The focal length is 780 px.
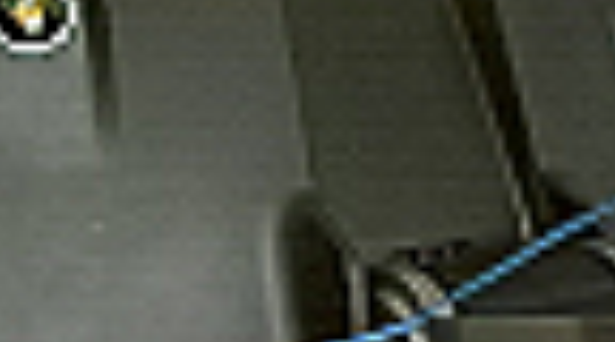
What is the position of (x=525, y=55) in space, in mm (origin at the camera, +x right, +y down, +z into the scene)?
(176, -94, 618)

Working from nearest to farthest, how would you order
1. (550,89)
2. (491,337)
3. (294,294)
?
1. (491,337)
2. (294,294)
3. (550,89)

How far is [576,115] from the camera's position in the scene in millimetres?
624

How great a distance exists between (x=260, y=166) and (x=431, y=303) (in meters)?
0.145

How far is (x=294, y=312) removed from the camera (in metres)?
0.486

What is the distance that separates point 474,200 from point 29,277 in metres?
0.326

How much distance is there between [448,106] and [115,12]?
0.894 ft

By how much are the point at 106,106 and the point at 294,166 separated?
126 mm

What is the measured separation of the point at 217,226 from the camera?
0.487 meters

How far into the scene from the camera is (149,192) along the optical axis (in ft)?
1.573

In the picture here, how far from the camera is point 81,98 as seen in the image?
1.569 ft

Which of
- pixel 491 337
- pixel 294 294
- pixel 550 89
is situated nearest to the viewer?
pixel 491 337

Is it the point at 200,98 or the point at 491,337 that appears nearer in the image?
the point at 491,337

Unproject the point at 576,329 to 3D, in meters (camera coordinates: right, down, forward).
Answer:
(0.126, 0.074, 0.368)

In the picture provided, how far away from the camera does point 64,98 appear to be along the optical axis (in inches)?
18.68

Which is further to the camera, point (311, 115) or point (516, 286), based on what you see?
point (311, 115)

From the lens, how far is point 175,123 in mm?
496

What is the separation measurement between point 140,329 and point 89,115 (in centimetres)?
13.2

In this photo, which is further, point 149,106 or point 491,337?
point 149,106

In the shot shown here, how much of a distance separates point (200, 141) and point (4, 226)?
126 millimetres

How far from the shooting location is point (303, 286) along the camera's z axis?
48.8 centimetres

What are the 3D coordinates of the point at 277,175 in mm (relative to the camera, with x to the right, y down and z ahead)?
(-19, 2, 509)

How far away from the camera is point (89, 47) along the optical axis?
0.486 metres
